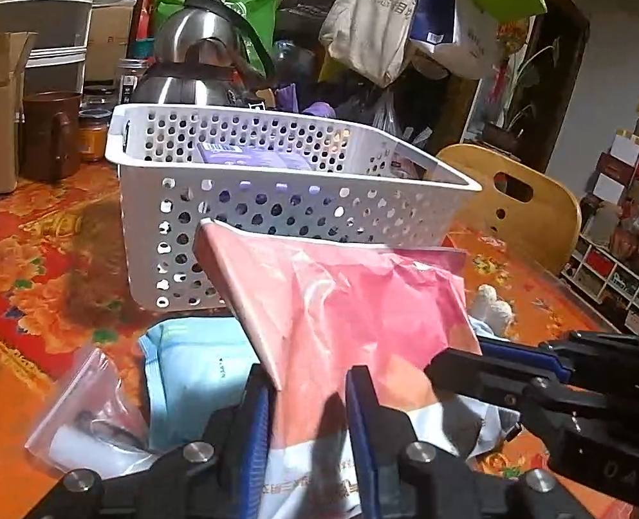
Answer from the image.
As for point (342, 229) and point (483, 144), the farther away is point (483, 144).
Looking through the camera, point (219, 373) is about 8 in away.
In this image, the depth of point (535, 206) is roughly 31 in.
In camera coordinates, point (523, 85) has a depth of 83 in.
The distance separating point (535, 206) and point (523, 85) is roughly 73 in.
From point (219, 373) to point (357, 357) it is 4 in.
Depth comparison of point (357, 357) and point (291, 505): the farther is point (357, 357).
